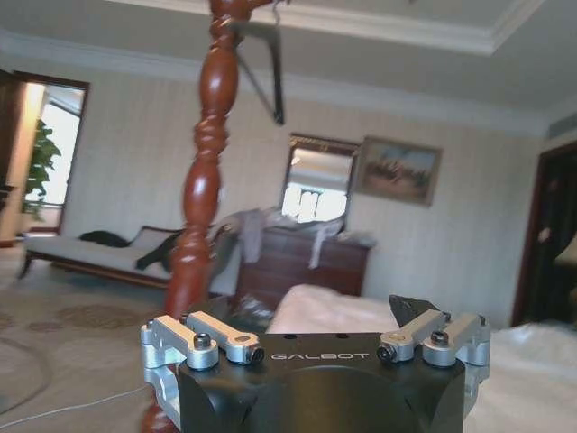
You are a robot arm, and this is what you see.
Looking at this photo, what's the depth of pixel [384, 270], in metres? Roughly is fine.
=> About 3.7 meters from the camera.
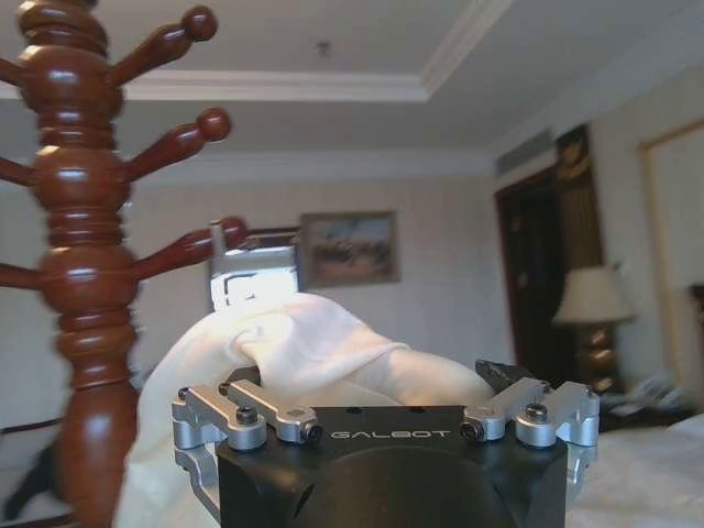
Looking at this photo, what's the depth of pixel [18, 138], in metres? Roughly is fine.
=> About 2.7 meters from the camera.
